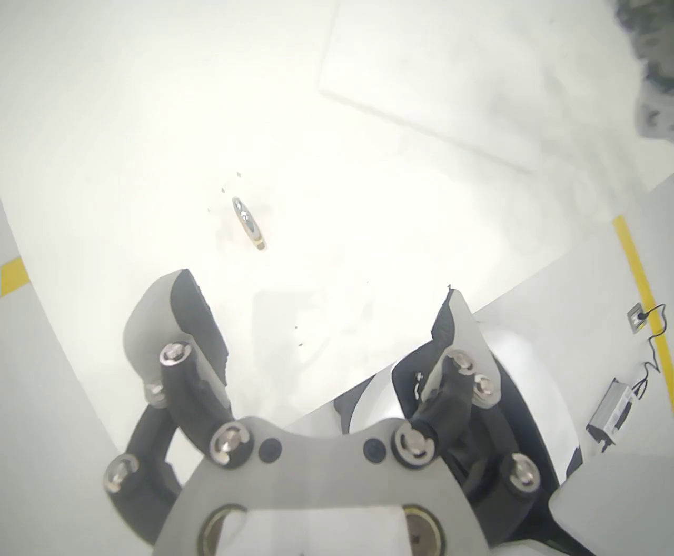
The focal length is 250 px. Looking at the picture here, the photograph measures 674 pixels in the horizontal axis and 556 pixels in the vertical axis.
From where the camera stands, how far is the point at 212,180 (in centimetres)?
24.6

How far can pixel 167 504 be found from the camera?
60mm

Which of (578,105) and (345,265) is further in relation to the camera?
(578,105)

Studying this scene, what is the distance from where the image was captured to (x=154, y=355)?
0.265ft

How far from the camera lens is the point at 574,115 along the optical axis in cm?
33.8

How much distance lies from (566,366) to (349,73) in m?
1.401

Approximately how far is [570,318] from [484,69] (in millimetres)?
1199

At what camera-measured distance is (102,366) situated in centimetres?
22.3

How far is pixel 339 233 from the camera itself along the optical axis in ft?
0.880

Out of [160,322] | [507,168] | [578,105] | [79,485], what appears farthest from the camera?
[578,105]

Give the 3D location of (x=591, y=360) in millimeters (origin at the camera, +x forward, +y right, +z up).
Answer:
(1052, 1192, -376)

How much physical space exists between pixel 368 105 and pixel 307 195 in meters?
0.128

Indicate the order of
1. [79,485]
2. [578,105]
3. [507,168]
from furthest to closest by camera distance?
[578,105], [507,168], [79,485]

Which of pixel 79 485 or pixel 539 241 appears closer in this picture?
pixel 79 485

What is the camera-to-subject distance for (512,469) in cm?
6.3

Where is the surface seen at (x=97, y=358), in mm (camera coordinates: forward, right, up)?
(222, -214, -76)

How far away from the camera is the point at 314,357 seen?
0.260 meters

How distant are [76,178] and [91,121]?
0.193ft

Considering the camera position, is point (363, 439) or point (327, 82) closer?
point (363, 439)

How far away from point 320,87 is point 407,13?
0.548 feet

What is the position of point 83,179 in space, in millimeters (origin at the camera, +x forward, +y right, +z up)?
(224, -232, 93)

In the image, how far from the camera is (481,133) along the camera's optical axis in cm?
30.4

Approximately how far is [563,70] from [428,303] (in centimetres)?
42.5
